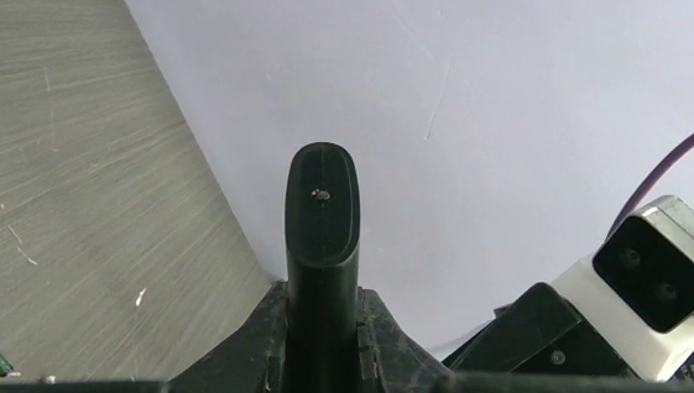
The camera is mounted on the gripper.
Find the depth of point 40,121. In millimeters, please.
504 mm.

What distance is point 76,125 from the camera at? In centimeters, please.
54.9 cm.

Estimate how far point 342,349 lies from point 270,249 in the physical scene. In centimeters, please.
75.8 cm.

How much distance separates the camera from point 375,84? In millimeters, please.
768 mm.

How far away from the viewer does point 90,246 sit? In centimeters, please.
50.2 cm.

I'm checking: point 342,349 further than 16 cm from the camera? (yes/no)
No.

